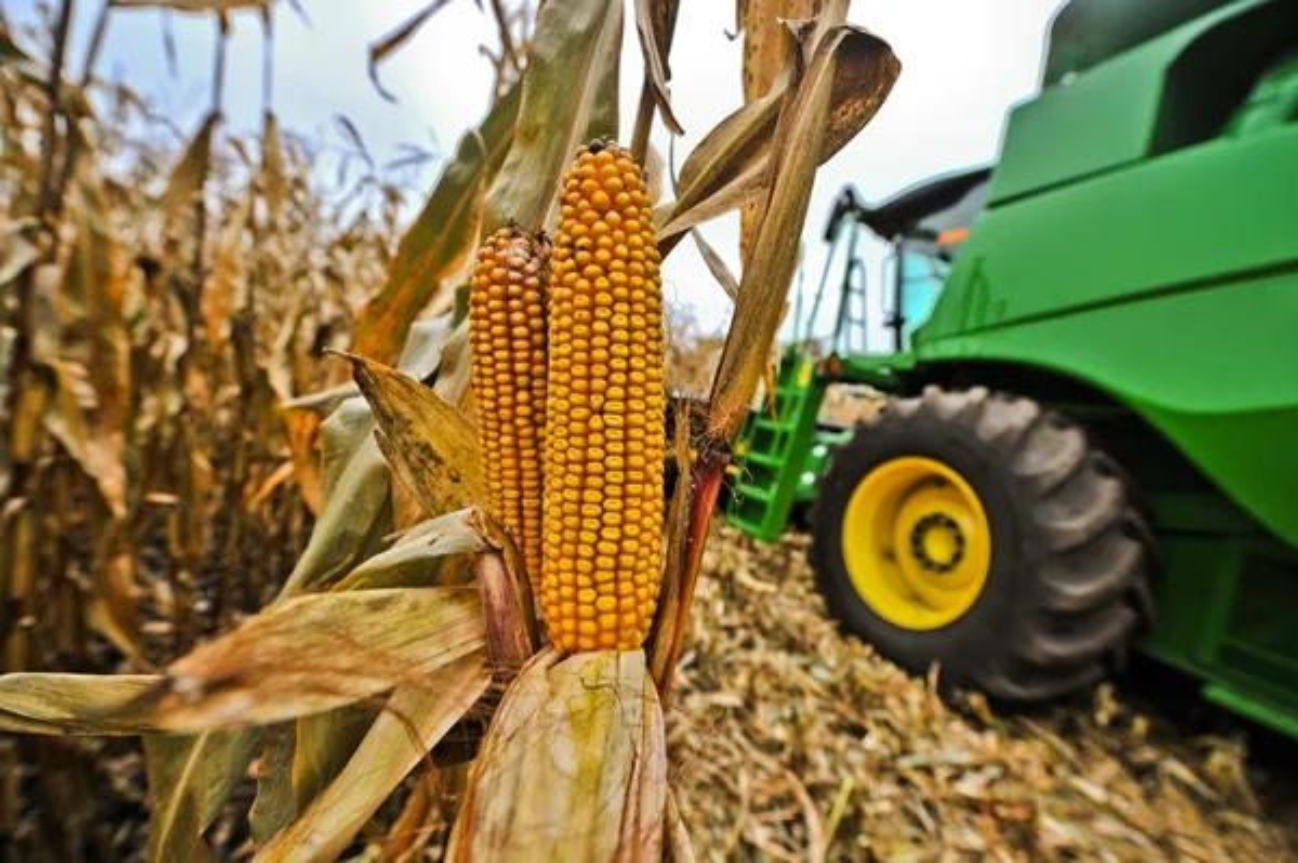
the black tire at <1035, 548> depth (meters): 4.03
